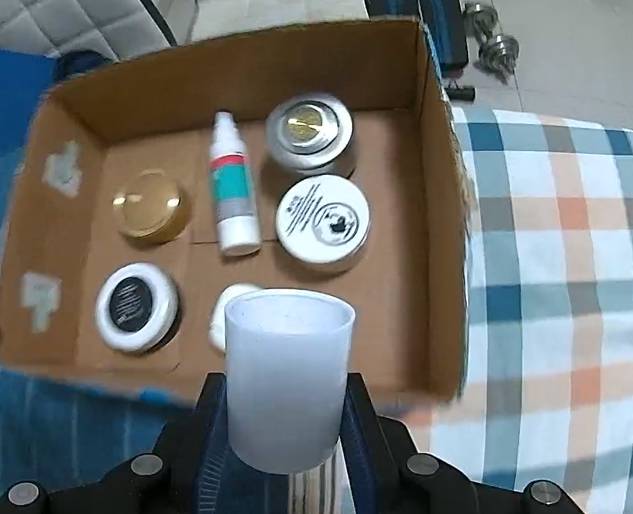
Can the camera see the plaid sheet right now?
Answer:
yep
